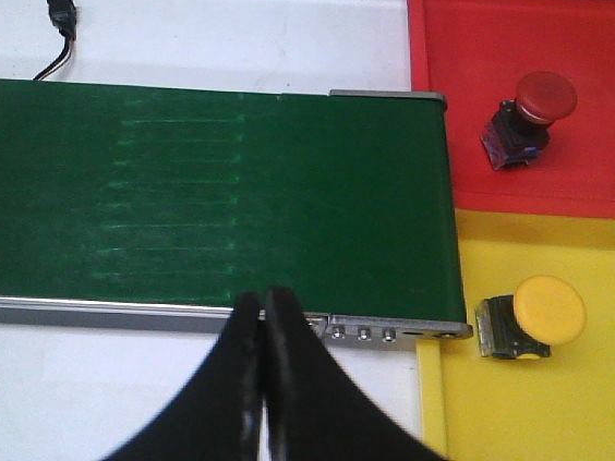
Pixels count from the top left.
fingertips to the yellow tray at (x=461, y=395), full move in tool frame pls
Report lengths in cm. A rough figure will do. Leave out the unit. Use signs: + is left and up and forward.
-12, -17, 18
Quick one: lateral offset from the jaws to the red tray at (x=461, y=101) in cm? A rough figure will do. Leave out the unit. Use signs: + is left.
-16
In the direction the gripper is pointing, how far off is the red tray at (x=461, y=101) in cm? A rough figure will do. Leave out the unit.
35
